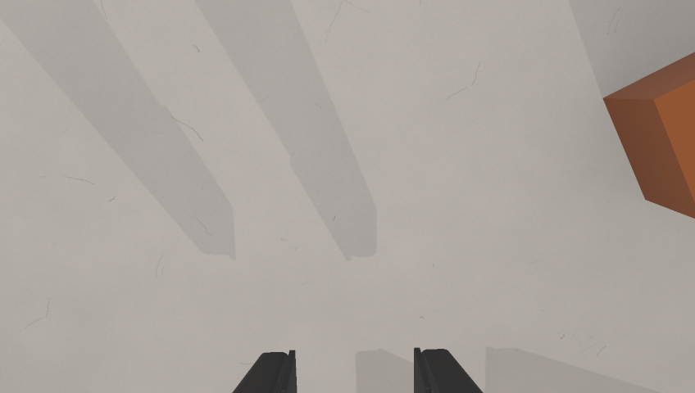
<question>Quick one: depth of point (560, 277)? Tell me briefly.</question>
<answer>Maybe 157 mm.</answer>
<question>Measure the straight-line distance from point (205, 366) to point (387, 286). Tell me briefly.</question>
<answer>Roughly 66 mm.</answer>
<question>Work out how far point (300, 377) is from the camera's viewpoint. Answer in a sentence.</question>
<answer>I'd say 166 mm.</answer>
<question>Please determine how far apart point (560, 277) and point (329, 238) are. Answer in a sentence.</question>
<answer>My estimate is 73 mm.</answer>
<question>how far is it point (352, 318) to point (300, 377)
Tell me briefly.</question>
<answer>27 mm or so.</answer>
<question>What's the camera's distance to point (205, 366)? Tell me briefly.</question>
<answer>166 mm or so.</answer>
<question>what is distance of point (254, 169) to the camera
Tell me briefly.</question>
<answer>Roughly 152 mm.</answer>
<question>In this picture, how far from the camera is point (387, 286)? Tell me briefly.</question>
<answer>Close to 159 mm.</answer>
